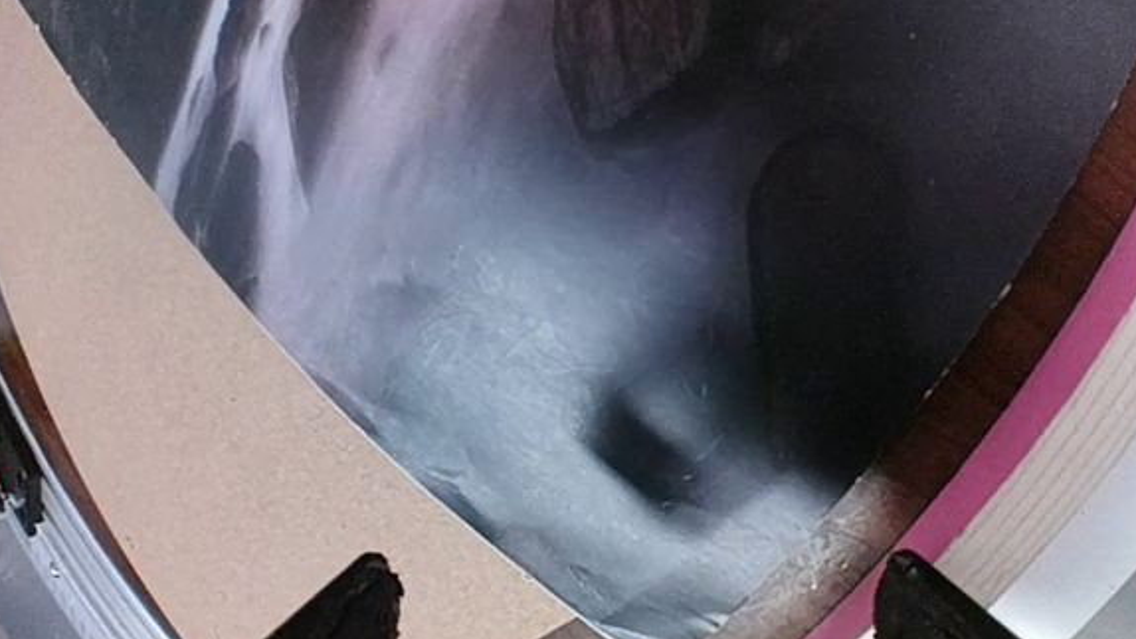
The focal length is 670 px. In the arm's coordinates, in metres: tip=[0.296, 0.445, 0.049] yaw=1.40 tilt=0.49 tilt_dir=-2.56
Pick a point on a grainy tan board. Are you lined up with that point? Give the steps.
Grainy tan board: pixel (236, 487)
Where the gripper would land: (689, 521)
Error right in the picture ~ -0.137 m
Error up in the picture ~ -0.022 m, ignoring height (the point only appears above the landing spot because of the viewpoint)
Picture right, in the arm's axes = (cos(yaw), sin(yaw)) = (cos(1.40), sin(1.40)) = (0.170, 0.985)
Picture up, in the arm's axes = (-sin(yaw), cos(yaw)) = (-0.985, 0.170)
Move = error right * picture right + error up * picture up = -0.137 * (0.170, 0.985) + (-0.022) * (-0.985, 0.170) = (-0.002, -0.139) m
Target = tip + move = (0.296, 0.445) + (-0.002, -0.139) = (0.294, 0.306) m
Length of the move = sqrt((-0.002)**2 + (-0.139)**2) = 0.139 m
Lined up (within 0.02 m)? 0.139 >= 0.02, so no
